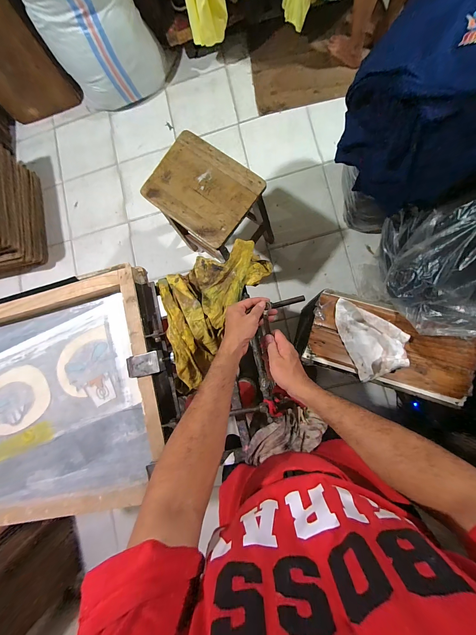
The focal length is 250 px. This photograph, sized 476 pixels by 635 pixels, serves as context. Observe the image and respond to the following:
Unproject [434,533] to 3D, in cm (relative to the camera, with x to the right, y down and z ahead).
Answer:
(26.4, 29.1, 33.1)

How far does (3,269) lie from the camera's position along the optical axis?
1.53m

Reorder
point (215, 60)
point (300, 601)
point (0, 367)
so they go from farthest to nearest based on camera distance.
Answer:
point (215, 60) > point (0, 367) > point (300, 601)

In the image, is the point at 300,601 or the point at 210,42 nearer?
the point at 300,601

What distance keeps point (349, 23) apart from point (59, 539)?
10.440 feet

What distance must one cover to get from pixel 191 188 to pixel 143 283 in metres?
0.45

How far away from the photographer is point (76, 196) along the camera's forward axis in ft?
5.36

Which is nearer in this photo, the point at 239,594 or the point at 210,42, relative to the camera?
the point at 239,594

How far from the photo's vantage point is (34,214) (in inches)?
60.77

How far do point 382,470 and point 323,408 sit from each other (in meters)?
0.11

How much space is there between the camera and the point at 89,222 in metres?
1.60

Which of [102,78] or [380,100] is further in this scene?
[102,78]

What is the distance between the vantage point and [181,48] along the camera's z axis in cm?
155.5

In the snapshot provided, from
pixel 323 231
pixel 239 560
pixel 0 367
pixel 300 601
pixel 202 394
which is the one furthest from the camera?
pixel 323 231

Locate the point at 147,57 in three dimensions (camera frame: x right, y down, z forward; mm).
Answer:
(-531, -1520, 1438)

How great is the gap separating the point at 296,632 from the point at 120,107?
2.26m

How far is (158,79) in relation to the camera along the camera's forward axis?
153.7 centimetres

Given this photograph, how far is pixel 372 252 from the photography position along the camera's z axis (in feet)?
4.16

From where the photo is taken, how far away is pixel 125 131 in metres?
1.57

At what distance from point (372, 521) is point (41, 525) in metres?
1.76

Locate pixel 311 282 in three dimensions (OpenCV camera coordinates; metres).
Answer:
(0.399, -0.191, 1.341)

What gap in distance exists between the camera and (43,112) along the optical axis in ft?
5.49

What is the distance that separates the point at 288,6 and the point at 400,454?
208.2 centimetres
